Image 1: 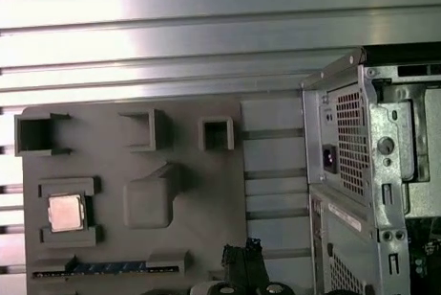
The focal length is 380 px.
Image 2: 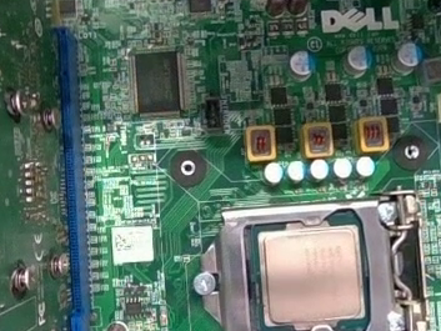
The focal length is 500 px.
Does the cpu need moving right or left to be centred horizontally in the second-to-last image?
right

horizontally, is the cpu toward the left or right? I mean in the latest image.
right

